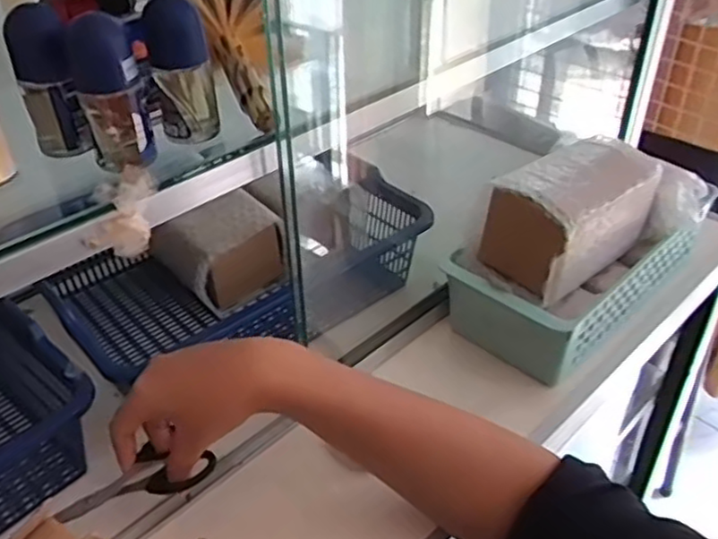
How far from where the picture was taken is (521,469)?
45.7 centimetres

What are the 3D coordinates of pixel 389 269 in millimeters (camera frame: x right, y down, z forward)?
(33, 0, 721)

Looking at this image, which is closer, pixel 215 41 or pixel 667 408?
pixel 215 41

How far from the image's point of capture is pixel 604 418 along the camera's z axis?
90.8 cm

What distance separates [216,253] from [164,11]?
27.2 cm

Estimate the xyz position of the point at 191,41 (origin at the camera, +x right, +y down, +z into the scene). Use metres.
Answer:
(-0.102, -0.138, 0.413)

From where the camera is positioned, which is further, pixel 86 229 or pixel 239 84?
pixel 239 84

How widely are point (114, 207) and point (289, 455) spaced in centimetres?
23.5

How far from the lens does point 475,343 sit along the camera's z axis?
2.126 feet

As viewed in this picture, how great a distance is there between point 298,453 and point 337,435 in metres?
0.075

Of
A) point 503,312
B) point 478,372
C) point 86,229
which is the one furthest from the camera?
point 478,372

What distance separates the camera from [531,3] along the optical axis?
1816 millimetres

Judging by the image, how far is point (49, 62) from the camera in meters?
0.403

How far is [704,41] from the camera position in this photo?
1.633 metres

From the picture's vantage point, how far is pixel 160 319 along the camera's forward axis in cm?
68.7

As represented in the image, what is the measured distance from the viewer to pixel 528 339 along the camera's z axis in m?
0.583

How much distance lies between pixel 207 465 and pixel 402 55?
6.026 ft

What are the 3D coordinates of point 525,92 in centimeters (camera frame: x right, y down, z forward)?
(47.2, -50.0, 192.8)

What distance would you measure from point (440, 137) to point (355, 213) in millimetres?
349

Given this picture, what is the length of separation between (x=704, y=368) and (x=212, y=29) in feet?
5.988

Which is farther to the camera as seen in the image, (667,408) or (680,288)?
(667,408)

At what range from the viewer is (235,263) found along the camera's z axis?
81.2cm

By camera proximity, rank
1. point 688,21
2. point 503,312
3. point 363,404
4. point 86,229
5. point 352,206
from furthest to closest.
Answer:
point 688,21 → point 352,206 → point 503,312 → point 363,404 → point 86,229
